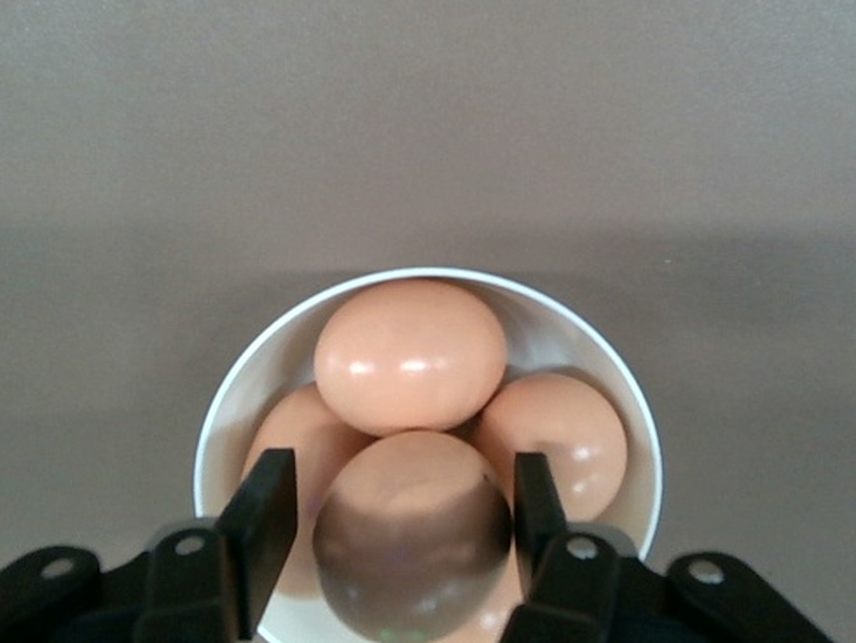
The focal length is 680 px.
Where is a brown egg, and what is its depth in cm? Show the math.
Pixel: (414, 530)
Edges: (333, 486), (489, 589)
Size in pixels = sqrt((489 - 333)**2 + (589 - 486)**2) = 187 px
Real size ~ 4.0 cm
Distance from the camera = focal length * real size / size in pixels = 680 * 4.0 / 187 = 14.5 cm
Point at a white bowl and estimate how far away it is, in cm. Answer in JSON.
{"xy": [549, 338], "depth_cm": 18.8}
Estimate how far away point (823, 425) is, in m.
0.222
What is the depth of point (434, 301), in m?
0.169
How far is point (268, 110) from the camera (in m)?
0.198
